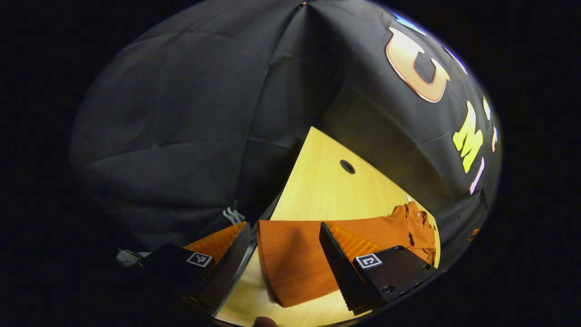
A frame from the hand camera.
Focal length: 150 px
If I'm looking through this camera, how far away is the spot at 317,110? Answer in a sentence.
Looking through the camera, the spot at 317,110 is about 0.427 m away.

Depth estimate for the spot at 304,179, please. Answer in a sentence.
As far as I can tell, the spot at 304,179 is 0.239 m from the camera.

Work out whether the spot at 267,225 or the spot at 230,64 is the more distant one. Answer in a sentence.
As for the spot at 267,225 and the spot at 230,64, the farther away is the spot at 230,64.

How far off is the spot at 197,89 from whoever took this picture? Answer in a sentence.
The camera sees the spot at 197,89 at a depth of 0.226 m.

